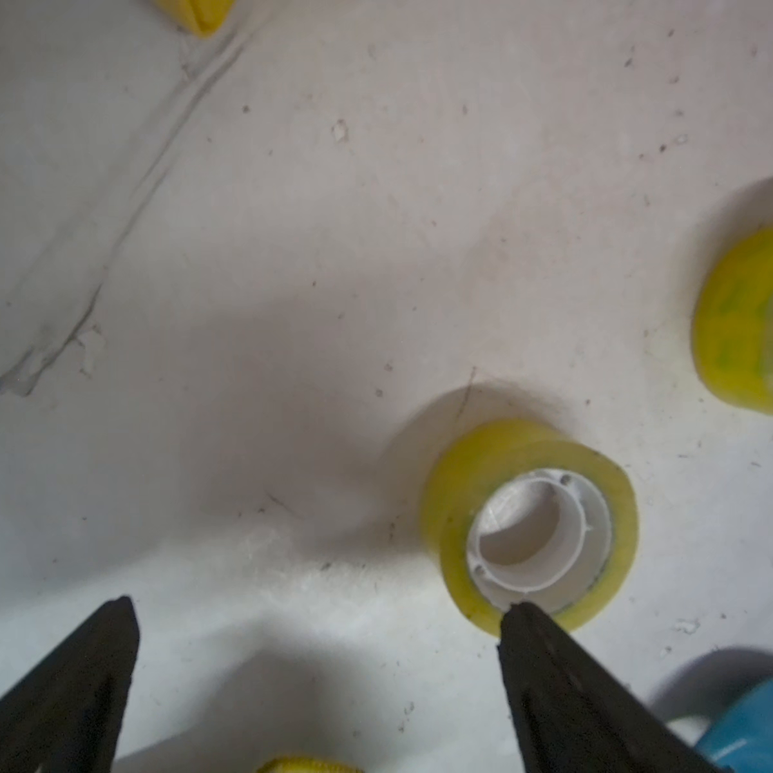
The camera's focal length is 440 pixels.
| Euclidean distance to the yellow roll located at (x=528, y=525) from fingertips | 2.5 in. |
